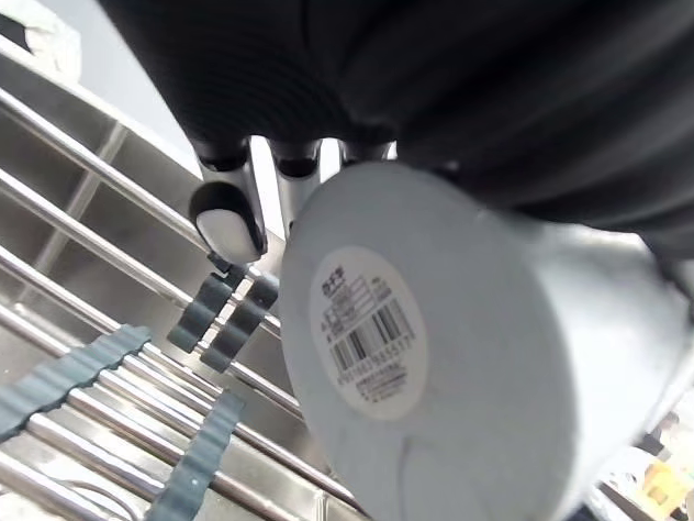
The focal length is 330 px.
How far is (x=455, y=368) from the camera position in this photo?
0.239 feet

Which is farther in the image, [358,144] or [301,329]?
[301,329]

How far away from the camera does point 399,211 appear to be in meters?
0.08

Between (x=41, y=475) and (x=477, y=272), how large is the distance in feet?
0.38

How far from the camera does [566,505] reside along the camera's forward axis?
0.06 metres

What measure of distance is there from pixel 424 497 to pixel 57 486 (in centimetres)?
9.9

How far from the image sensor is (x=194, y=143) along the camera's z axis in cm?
9.3

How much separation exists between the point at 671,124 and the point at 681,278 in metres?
0.04

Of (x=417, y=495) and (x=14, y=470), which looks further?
(x=417, y=495)

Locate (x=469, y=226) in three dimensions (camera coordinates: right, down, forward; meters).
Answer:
(0.025, -0.007, 0.067)

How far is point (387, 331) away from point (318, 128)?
5.4 centimetres

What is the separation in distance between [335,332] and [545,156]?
70 millimetres

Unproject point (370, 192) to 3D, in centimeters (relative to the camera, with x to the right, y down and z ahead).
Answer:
(0.6, -1.7, 8.2)

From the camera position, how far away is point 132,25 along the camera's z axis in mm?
63

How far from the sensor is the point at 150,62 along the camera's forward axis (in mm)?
71

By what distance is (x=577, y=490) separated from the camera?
0.06 m

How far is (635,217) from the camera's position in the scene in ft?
0.20

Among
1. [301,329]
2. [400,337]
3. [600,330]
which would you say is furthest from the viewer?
[301,329]

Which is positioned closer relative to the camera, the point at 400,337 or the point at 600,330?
the point at 600,330

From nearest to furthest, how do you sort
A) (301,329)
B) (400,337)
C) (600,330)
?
1. (600,330)
2. (400,337)
3. (301,329)

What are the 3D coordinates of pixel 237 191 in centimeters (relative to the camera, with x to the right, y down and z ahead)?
(-3.4, -2.2, 10.6)

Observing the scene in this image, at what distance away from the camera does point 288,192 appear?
12.1 cm
